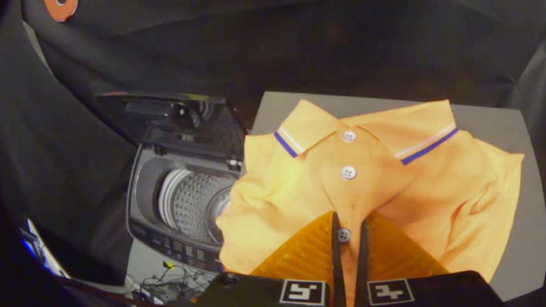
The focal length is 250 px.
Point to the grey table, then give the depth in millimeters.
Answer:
(508, 131), 219 millimeters

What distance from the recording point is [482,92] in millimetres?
509

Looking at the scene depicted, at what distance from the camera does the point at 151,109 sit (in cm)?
40.5

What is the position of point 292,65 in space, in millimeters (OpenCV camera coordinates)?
(45, -287, 668)

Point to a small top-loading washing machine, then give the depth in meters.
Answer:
[181, 204], 0.634 meters

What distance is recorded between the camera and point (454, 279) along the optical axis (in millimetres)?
59

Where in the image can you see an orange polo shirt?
[384,186]

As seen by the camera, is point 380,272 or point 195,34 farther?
point 195,34

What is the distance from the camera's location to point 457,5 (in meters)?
0.32

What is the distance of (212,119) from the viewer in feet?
1.32

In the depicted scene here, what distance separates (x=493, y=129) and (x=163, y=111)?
1.692ft

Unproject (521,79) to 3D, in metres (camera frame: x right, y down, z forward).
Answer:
(0.605, -0.194, 0.348)

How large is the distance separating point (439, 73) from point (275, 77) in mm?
497

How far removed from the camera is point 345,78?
26.57 inches

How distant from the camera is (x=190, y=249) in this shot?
504 mm

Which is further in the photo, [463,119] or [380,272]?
[463,119]

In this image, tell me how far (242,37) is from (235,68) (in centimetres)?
15.1

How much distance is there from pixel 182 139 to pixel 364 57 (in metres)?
0.51

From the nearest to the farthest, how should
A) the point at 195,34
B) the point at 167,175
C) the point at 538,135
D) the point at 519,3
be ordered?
the point at 519,3, the point at 538,135, the point at 195,34, the point at 167,175

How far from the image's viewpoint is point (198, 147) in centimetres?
53.0
